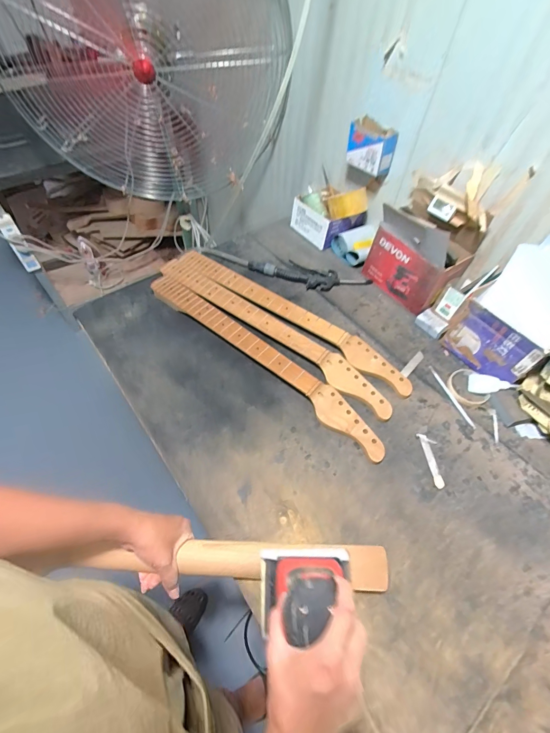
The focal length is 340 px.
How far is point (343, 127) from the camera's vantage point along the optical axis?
974mm

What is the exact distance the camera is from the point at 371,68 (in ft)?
2.673

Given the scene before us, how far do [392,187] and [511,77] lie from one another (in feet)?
0.999

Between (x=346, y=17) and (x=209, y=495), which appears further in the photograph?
(x=346, y=17)

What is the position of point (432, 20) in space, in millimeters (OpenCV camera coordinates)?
(304, -669, 654)

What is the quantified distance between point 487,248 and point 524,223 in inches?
3.33

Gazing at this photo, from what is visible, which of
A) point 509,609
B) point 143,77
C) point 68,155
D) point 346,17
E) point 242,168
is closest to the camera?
point 509,609

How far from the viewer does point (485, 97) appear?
0.639 meters

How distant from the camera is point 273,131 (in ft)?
3.542

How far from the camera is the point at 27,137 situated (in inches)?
44.43

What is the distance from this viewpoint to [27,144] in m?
1.155

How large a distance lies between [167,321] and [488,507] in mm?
745

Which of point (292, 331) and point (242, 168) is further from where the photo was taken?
point (242, 168)

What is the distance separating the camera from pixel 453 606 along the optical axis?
0.508 metres

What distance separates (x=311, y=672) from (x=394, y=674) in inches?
8.40

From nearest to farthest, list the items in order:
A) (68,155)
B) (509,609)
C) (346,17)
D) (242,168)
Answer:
(509,609) < (346,17) < (68,155) < (242,168)

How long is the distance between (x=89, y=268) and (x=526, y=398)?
1.849 metres

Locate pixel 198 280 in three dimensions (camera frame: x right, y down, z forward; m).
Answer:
(-0.189, -0.214, 0.841)

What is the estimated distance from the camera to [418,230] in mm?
714

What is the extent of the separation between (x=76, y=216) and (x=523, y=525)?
2.096 meters

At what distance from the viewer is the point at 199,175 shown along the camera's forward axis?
1.146m

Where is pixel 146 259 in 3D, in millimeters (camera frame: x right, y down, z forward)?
(-686, -570, 1805)

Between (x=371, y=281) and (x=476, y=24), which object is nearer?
(x=476, y=24)
